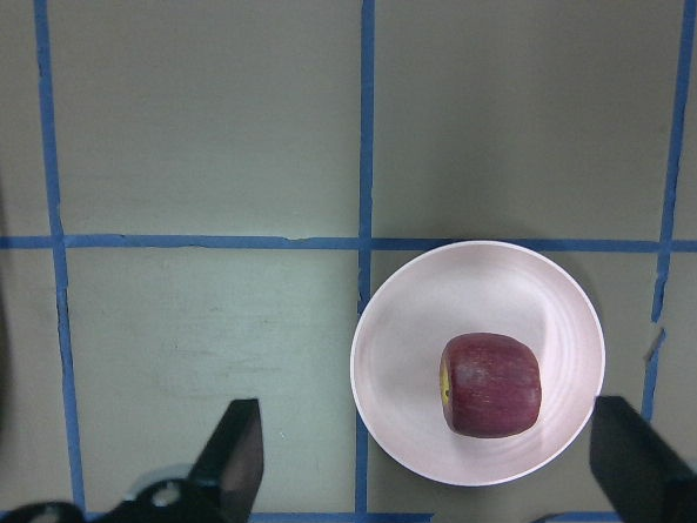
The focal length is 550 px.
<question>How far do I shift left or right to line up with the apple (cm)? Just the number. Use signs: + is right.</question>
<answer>5.4</answer>
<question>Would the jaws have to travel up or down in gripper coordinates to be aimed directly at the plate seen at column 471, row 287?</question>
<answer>down</answer>
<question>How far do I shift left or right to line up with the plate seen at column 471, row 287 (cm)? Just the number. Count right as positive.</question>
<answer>5.1</answer>
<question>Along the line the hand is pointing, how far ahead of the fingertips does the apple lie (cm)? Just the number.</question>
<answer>20.5</answer>
